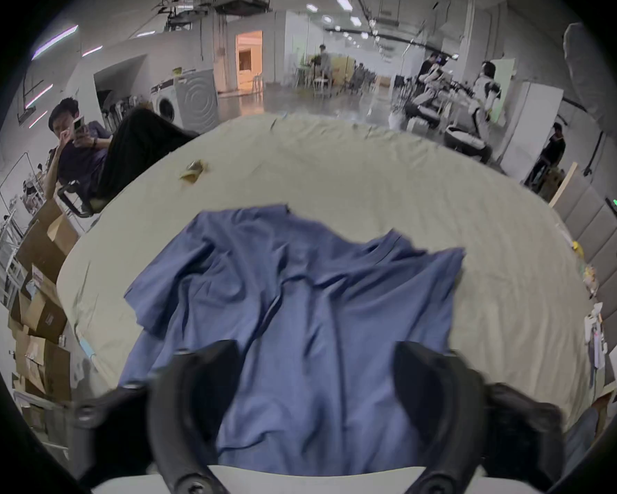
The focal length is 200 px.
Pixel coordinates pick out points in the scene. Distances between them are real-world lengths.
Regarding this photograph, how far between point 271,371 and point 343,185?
38.1cm

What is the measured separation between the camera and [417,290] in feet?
0.76

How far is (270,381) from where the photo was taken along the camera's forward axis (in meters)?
0.18

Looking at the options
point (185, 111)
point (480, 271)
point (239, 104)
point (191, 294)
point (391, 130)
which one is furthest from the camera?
point (239, 104)

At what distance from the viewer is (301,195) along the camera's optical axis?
1.289 feet

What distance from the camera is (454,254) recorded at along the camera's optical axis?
25.9cm

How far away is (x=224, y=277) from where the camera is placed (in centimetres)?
24.9

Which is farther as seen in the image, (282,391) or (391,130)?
(391,130)

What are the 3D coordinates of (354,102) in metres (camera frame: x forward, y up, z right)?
(3.754, 3.417, 1.029)

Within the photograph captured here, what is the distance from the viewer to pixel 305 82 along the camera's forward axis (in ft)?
14.40

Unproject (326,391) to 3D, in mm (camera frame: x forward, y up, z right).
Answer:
(166, -147, 17)

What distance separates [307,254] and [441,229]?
286 mm

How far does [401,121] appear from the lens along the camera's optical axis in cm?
292.4

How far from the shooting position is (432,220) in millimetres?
359

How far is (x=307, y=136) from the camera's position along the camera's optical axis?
62.8 cm

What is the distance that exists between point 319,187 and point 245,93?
631.6 centimetres

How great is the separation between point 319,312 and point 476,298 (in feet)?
0.88

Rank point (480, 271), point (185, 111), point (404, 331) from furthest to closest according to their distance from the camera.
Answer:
point (185, 111), point (480, 271), point (404, 331)

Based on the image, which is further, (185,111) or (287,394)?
(185,111)

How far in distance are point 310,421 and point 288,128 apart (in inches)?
33.23

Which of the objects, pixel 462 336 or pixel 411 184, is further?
pixel 411 184

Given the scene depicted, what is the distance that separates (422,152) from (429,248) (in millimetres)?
531

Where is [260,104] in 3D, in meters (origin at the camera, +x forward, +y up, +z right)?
(3.480, 3.073, -1.062)
